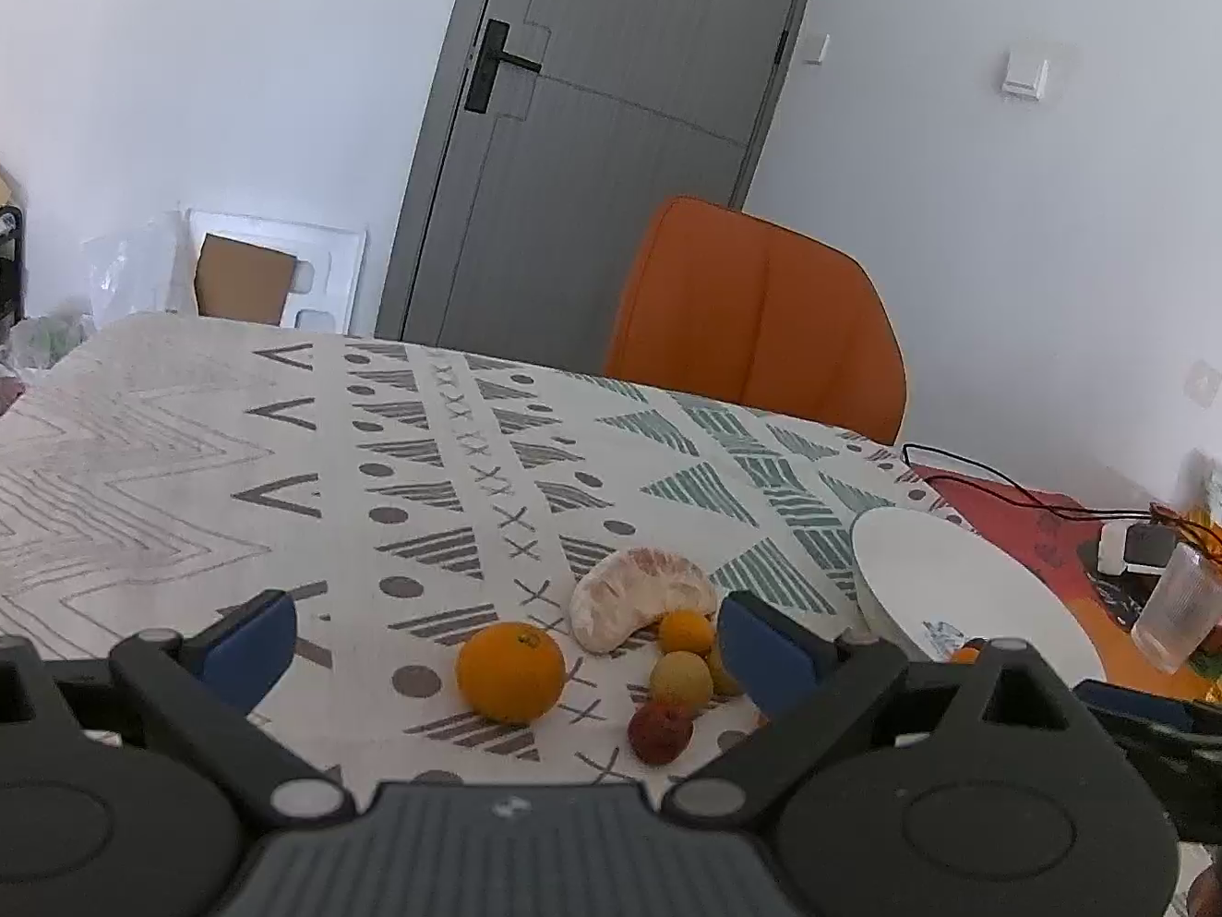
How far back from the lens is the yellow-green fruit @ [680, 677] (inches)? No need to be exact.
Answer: 10 inches.
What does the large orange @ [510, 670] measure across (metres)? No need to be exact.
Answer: 0.04 metres.
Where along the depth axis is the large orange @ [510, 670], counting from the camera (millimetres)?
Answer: 226 millimetres.
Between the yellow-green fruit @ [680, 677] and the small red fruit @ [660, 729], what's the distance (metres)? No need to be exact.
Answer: 0.03 metres.
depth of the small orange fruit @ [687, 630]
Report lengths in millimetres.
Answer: 283 millimetres.
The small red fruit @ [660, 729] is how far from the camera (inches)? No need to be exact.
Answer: 9 inches.
